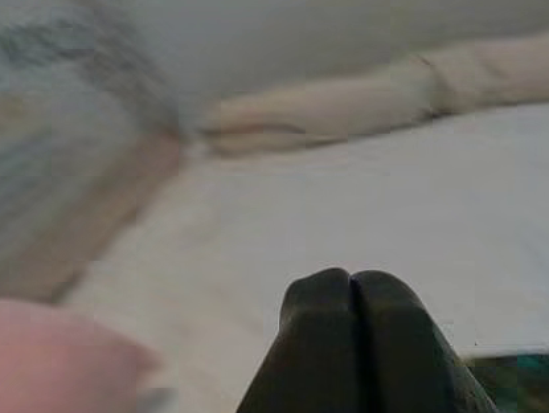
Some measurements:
Question: How far does the camera sit from point (232, 195) (millimetres)?
Answer: 911 mm.

Question: What's the range from the camera to point (519, 350) (millimetres)?
Answer: 401 mm.

Question: Estimate how far from the lens point (39, 412) is. I need it in millimetres.
Answer: 277 mm.

Question: Point (495, 123) or point (470, 380): which one is nearer the camera?
Answer: Point (470, 380).

Question: I need the actual distance from point (160, 224) to point (482, 257), not the on-screen one. I need it in millimetres.
Answer: 498 mm.

Question: What's the distance to point (482, 257) from the camera position (millimetres)?
Answer: 548 mm.

Question: What's the spatial distance between point (519, 350) and point (470, 380) (millimetres)?
Answer: 380 mm.

